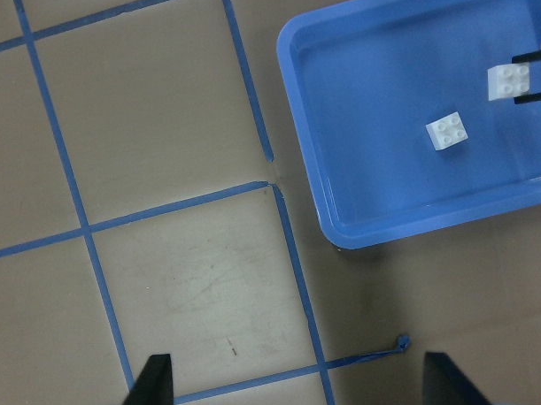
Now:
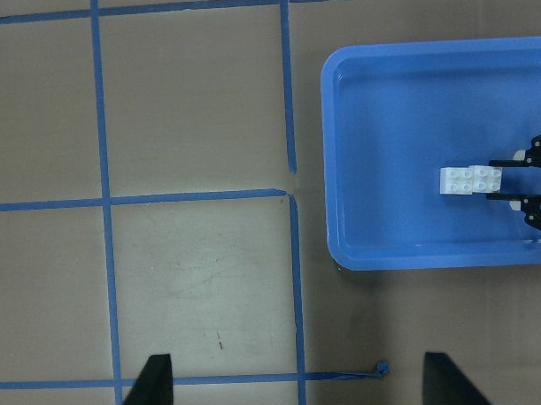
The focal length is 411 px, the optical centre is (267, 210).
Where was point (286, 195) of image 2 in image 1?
[268, 186]
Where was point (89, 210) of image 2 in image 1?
[71, 243]
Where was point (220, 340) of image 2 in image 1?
[232, 347]
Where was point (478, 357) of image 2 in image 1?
[500, 311]
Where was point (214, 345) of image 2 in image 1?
[228, 352]
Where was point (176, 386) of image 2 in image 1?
[196, 401]
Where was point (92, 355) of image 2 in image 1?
[108, 387]
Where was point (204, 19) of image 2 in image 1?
[143, 18]
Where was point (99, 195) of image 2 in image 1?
[77, 226]
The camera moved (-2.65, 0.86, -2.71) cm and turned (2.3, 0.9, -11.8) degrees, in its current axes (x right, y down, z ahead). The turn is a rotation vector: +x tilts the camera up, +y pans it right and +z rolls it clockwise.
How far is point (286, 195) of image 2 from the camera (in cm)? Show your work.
In image 1: (268, 186)
Lens distortion: small
Without the rotation = (268, 186) rotated by (-2.3, -0.9, 11.8) degrees = (265, 202)
Shift in x = 265 − 286 = -21 px
Pixels from centre = 265 − 267 = -2 px
Depth = (focal length × move right − pixels from centre × move ahead) / shift = (411 × (-2.65) − (-2) × (-2.71)) / (-21) = (-1089.15 − 5.42) / (-21) = -1094.57 / (-21) = 52.1 cm
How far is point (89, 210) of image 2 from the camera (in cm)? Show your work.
In image 1: (71, 243)
Lens distortion: small
Without the rotation = (71, 243) rotated by (-2.3, -0.9, 11.8) degrees = (58, 218)
Shift in x = 58 − 89 = -31 px
Pixels from centre = 58 − 267 = -209 px
Depth = (focal length × move right − pixels from centre × move ahead) / shift = (411 × (-2.65) − (-209) × (-2.71)) / (-31) = (-1089.15 − 566.39) / (-31) = -1655.54 / (-31) = 53.4 cm
